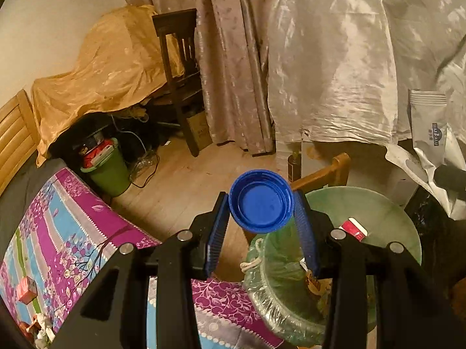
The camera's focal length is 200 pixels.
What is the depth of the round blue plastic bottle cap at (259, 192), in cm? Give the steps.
Real span ≈ 3.9 cm
Edge pixels: (256, 169), (266, 233)
Span in pixels = √((266 - 256)² + (233 - 169)²) = 65 px
Depth = focal length × real span / span in pixels = 200 × 3.9 / 65 = 12.0 cm
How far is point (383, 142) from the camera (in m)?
0.35
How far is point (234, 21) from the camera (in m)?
0.89
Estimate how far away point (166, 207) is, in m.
1.01
